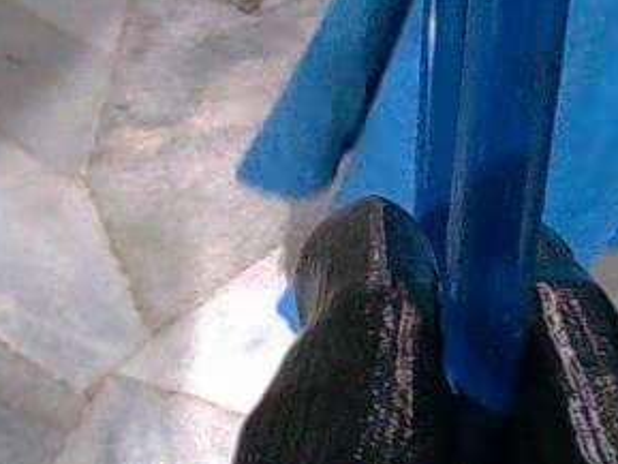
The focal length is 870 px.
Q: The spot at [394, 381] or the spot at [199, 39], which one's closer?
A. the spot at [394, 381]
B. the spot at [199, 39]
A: A.
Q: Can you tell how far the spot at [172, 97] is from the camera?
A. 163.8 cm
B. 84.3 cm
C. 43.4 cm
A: B.
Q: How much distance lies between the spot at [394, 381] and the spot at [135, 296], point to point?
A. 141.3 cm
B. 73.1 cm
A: B.
